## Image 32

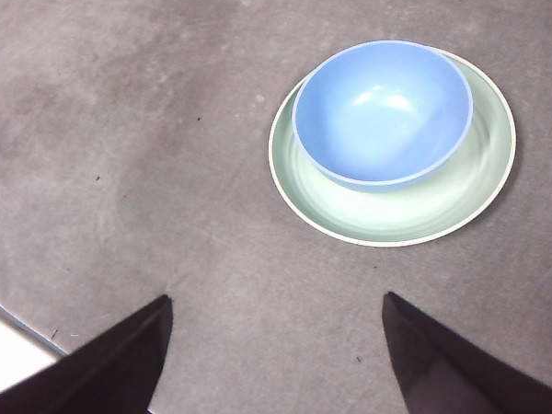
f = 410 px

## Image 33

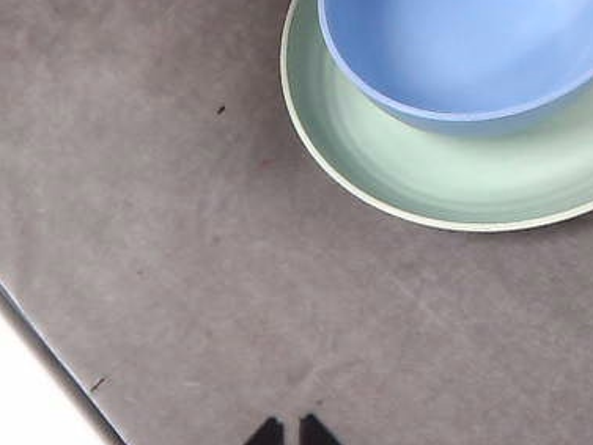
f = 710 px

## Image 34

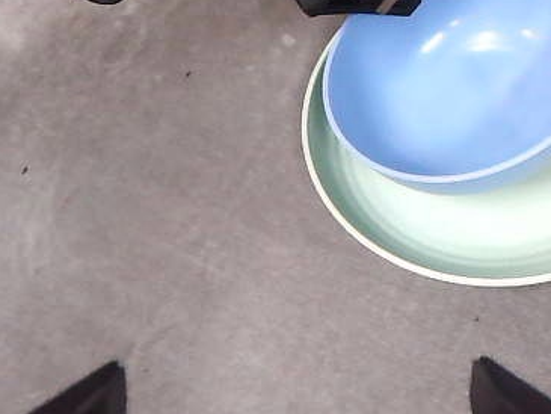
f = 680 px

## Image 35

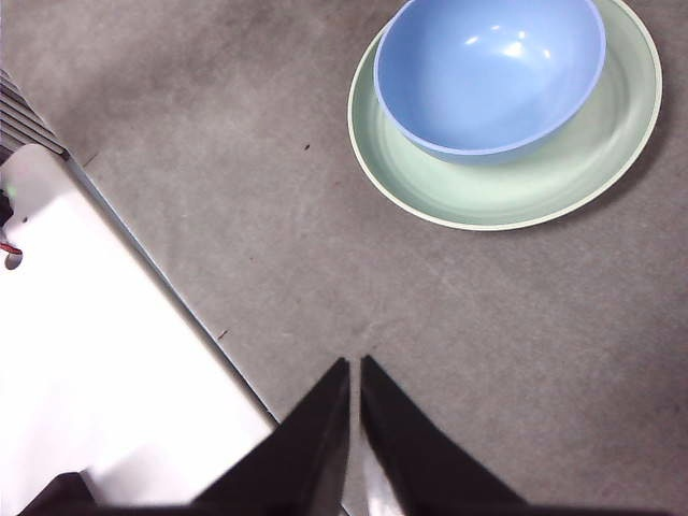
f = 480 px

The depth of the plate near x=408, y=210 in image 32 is 33.9 centimeters.
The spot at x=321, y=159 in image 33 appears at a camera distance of 34.4 centimeters.
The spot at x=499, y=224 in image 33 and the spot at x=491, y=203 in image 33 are 1.9 centimeters apart.
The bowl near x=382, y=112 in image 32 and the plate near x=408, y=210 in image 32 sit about 10.2 centimeters from each other.
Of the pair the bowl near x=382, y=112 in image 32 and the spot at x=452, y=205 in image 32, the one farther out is the bowl near x=382, y=112 in image 32.
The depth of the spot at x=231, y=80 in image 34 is 43.0 centimeters.
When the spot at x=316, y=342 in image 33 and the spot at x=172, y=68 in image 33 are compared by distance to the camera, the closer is the spot at x=316, y=342 in image 33.
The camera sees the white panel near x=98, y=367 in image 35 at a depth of 37.1 centimeters.
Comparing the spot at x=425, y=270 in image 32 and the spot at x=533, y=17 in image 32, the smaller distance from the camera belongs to the spot at x=425, y=270 in image 32.
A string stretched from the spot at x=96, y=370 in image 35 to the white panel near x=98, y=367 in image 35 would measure 0.3 centimeters.
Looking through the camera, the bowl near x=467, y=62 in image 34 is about 37.7 centimeters away.
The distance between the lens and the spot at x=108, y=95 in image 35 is 45.8 centimeters.
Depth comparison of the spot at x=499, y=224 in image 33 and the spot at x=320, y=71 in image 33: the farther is the spot at x=320, y=71 in image 33.
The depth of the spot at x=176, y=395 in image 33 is 33.3 centimeters.
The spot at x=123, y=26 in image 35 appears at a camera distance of 48.2 centimeters.
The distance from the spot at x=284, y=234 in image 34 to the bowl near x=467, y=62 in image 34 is 14.0 centimeters.
